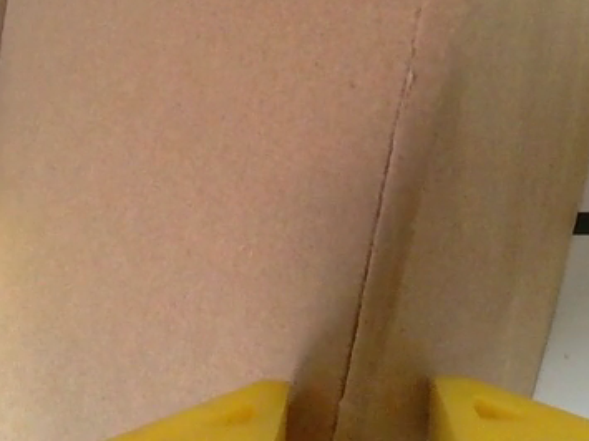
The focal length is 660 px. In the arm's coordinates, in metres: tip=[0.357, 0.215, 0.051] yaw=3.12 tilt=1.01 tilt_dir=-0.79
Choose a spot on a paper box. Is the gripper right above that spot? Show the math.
Paper box: pixel (219, 100)
Where the gripper would land: (365, 414)
Gap right in the picture ≈ -0.018 m
Gap up in the picture ≈ 0.048 m
Picture right, in the arm's axes = (cos(yaw), sin(yaw)) = (cos(3.12), sin(3.12)) = (-1.000, 0.022)
Picture up, in the arm's axes = (-sin(yaw), cos(yaw)) = (-0.022, -1.000)
Move = gap right * picture right + gap up * picture up = -0.018 * (-1.000, 0.022) + 0.048 * (-0.022, -1.000) = (0.017, -0.048) m
New position = tip + move = (0.357, 0.215) + (0.017, -0.048) = (0.374, 0.167) m
Length of the move = sqrt(0.017^2 + (-0.048)^2) = 0.051 m
Lined up (within 0.02 m)? 0.051 >= 0.02, so no
